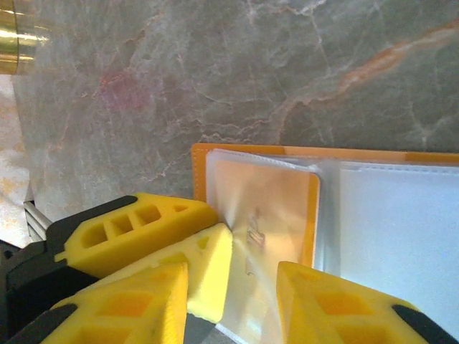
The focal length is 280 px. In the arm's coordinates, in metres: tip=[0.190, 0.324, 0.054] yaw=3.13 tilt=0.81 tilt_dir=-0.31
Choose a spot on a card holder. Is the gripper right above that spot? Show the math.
Card holder: at (201, 161)
Spot straight below the gripper: (285, 244)
Offset right in the picture ≈ -0.059 m
Offset up in the picture ≈ 0.024 m
Picture right, in the arm's axes = (cos(yaw), sin(yaw)) = (cos(3.13), sin(3.13)) = (-1.000, 0.012)
Picture up, in the arm's axes = (-sin(yaw), cos(yaw)) = (-0.012, -1.000)
Move = offset right × picture right + offset up × picture up = -0.059 × (-1.000, 0.012) + 0.024 × (-0.012, -1.000) = (0.059, -0.025) m
Target = tip + move = (0.190, 0.324) + (0.059, -0.025) = (0.249, 0.299) m
Distance to move = √(0.059² + (-0.025)²) = 0.064 m
Lined up (within 0.02 m)? 0.064 ≥ 0.02, so no
